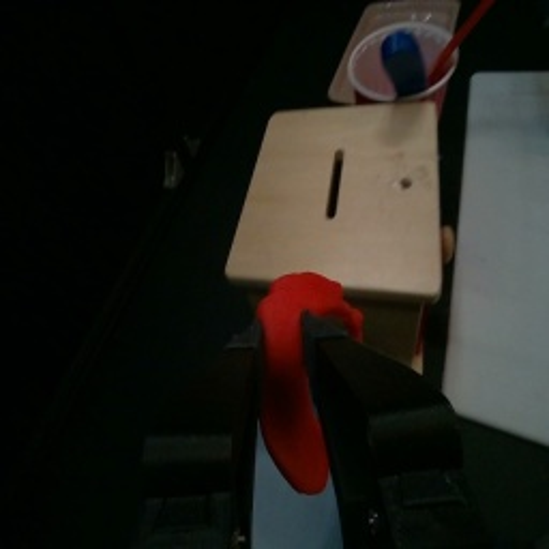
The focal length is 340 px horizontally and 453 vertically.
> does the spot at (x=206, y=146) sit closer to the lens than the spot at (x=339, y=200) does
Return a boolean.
false
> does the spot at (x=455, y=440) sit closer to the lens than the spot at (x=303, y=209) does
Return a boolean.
true
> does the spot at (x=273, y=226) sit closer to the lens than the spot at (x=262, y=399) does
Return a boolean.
false
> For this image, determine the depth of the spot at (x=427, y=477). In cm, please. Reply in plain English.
The depth is 7.1 cm.
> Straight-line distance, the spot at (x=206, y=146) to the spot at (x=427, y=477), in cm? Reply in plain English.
That's roughly 52.8 cm.
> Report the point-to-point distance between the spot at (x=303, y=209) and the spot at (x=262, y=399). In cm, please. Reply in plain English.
About 16.1 cm apart.
